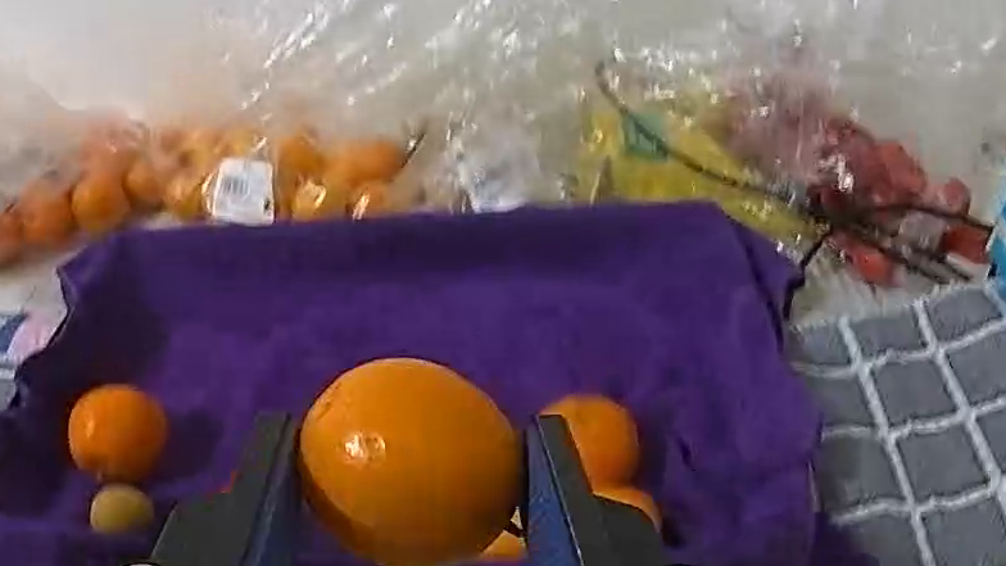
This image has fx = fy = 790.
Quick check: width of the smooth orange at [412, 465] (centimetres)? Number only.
3.2

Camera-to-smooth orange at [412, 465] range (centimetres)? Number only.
10.3

